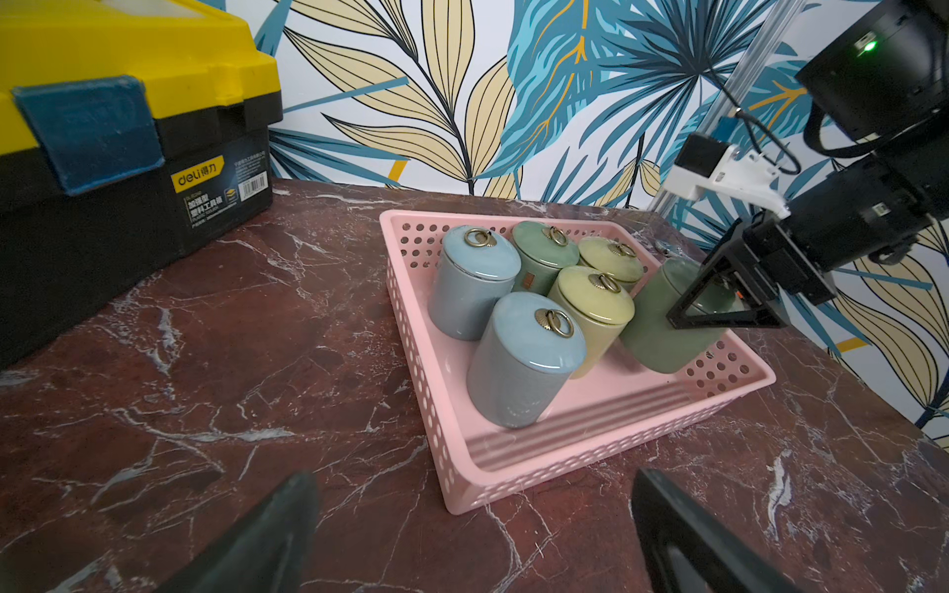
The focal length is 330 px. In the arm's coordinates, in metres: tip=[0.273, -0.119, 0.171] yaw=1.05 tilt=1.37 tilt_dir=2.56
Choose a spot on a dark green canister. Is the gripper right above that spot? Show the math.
Dark green canister: at (654, 334)
Going straight down, the gripper lands: below the picture
Offset right in the picture ~ 0.206 m
Offset up in the picture ~ 0.186 m
Picture right, in the arm's axes = (cos(yaw), sin(yaw)) = (cos(1.05), sin(1.05)) = (0.498, 0.867)
Picture up, in the arm's axes = (-sin(yaw), cos(yaw)) = (-0.867, 0.498)
Move = offset right * picture right + offset up * picture up = 0.206 * (0.498, 0.867) + 0.186 * (-0.867, 0.498) = (-0.059, 0.271) m
Target = tip + move = (0.273, -0.119) + (-0.059, 0.271) = (0.214, 0.152) m
Length of the move = sqrt((-0.059)**2 + 0.271**2) = 0.277 m
Lined up (within 0.02 m)? 0.277 >= 0.02, so no
